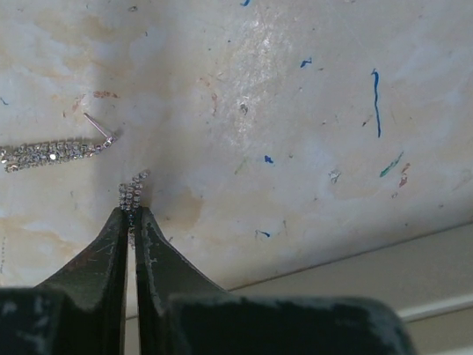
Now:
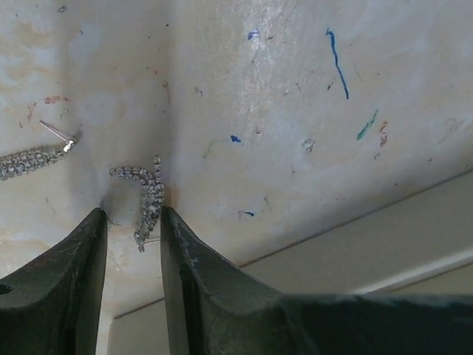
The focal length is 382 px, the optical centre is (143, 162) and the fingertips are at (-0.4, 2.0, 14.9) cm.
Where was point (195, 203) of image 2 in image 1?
[217, 216]
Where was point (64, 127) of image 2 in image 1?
[107, 123]
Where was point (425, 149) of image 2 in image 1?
[439, 195]
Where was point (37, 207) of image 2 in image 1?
[59, 199]
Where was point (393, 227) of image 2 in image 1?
[400, 264]
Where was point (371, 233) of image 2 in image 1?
[378, 268]
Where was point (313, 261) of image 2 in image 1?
[320, 287]
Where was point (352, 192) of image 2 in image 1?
[365, 226]
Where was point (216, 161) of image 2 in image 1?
[246, 178]
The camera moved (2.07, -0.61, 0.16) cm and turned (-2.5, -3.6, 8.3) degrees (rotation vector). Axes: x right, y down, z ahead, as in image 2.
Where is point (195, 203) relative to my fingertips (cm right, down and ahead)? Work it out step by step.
In image 1: (217, 216)
Lens distortion: small
Without the rotation = (217, 216) rotated by (2.5, 3.6, -8.3) degrees = (248, 187)
Disparity in x = 248 − 195 = 53 px
Pixels from centre = 248 − 143 = 105 px
Depth = (focal length × move right − pixels from centre × move ahead) / disparity = (382 × 2.07 − 105 × 0.16) / 53 = (790.74 − 16.8) / 53 = 773.94 / 53 = 14.6 cm
Right of the camera = (x − centre x) × depth / focal length = (195 − 143) × 14.6 / 382 = 2.0 cm
Down from the camera = (y − centre y) × depth / focal length = (203 − 162) × 14.6 / 382 = 1.6 cm
Offset = (right, down, depth) − fingertips = (2.0, 1.6, 14.6) − (-0.4, 2.0, 14.9) = (2.4, -0.4, -0.3) cm
Between the fingers? maybe
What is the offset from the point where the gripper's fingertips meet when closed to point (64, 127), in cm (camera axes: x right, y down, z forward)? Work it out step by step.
In image 1: (107, 123)
Lens distortion: small
Without the rotation = (107, 123) rotated by (2.5, 3.6, -8.3) degrees = (124, 110)
Disparity in x = 124 − 64 = 60 px
Pixels from centre = 124 − 143 = -19 px
Depth = (focal length × move right − pixels from centre × move ahead) / disparity = (382 × 2.07 − (-19) × 0.16) / 60 = (790.74 − (-3.04)) / 60 = 793.78 / 60 = 13.2 cm
Right of the camera = (x − centre x) × depth / focal length = (64 − 143) × 13.2 / 382 = -2.7 cm
Down from the camera = (y − centre y) × depth / focal length = (127 − 162) × 13.2 / 382 = -1.2 cm
Offset = (right, down, depth) − fingertips = (-2.7, -1.2, 13.2) − (-0.4, 2.0, 14.9) = (-2.3, -3.2, -1.7) cm
Between the fingers? no
